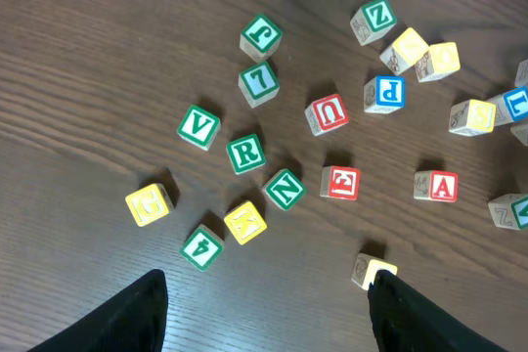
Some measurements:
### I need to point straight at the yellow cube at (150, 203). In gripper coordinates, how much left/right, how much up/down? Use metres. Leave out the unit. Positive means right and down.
-0.104, 0.075

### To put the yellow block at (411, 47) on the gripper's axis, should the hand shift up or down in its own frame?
up

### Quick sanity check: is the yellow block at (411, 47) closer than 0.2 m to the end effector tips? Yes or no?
No.

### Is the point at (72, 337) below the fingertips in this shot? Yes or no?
Yes.

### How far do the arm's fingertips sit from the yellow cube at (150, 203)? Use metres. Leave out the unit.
0.216

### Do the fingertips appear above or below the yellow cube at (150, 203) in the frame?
Below.

